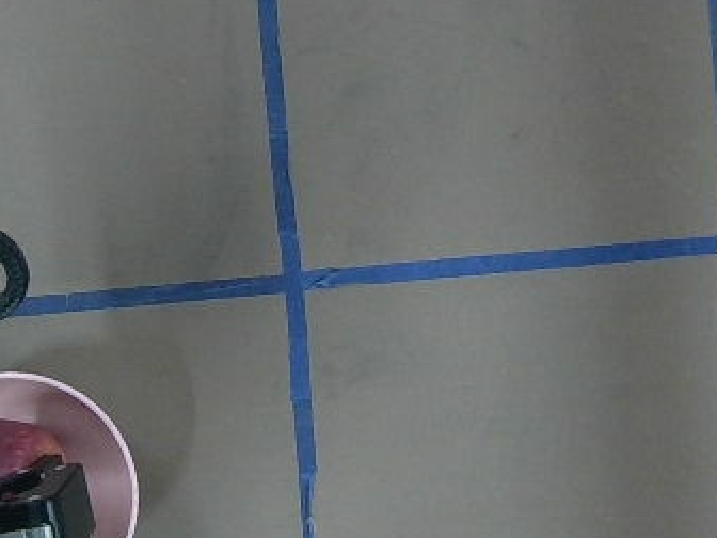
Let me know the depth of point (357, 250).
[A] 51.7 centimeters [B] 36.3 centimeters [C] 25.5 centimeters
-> [A]
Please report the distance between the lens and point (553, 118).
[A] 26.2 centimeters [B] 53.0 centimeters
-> [B]
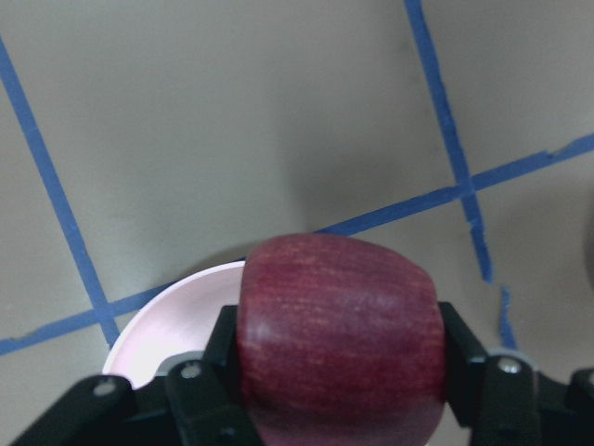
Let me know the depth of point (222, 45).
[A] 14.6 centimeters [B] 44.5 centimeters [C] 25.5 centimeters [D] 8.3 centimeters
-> [C]
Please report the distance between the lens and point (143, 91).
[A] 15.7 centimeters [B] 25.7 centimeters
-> [B]
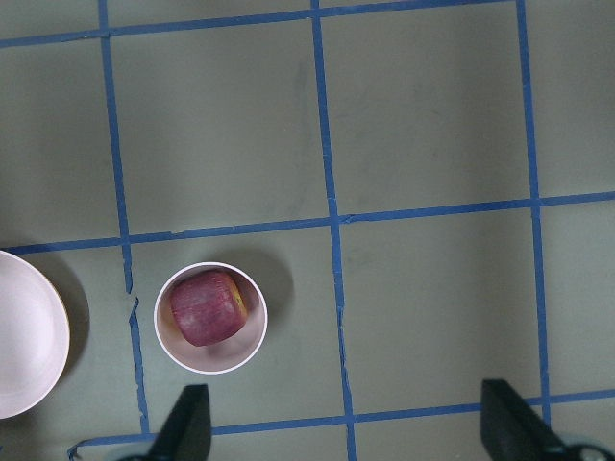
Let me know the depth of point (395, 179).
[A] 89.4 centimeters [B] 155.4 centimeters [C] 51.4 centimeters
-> [C]
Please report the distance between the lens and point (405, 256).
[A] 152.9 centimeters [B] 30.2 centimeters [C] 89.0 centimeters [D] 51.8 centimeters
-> [D]
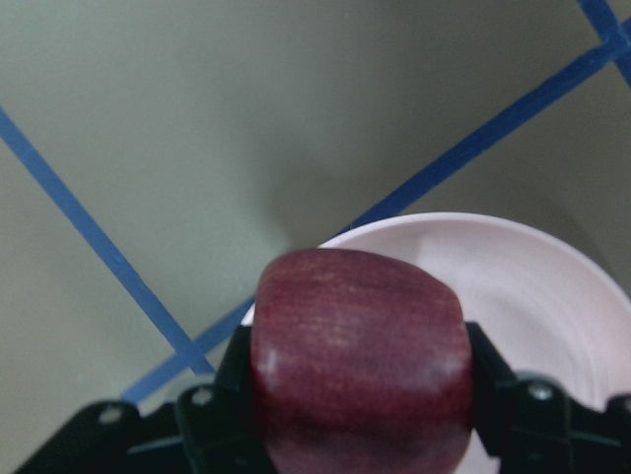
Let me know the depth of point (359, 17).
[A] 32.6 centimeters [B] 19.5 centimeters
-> [B]
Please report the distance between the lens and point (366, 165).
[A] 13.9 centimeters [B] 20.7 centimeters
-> [B]
